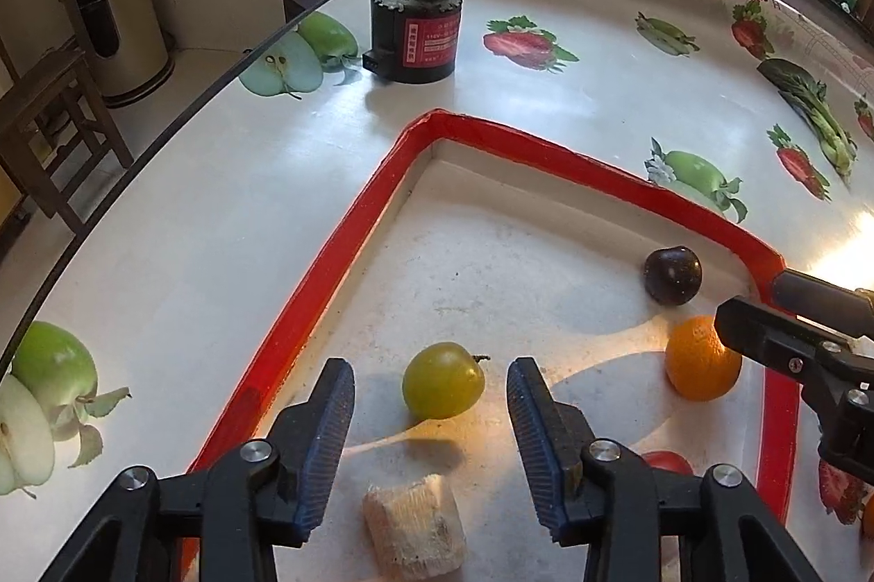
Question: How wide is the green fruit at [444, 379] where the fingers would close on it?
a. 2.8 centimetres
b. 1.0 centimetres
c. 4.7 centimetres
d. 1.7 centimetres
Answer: a

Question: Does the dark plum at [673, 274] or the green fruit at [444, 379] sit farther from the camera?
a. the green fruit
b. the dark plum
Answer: b

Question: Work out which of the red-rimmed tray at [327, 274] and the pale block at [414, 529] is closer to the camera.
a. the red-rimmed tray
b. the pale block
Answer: b

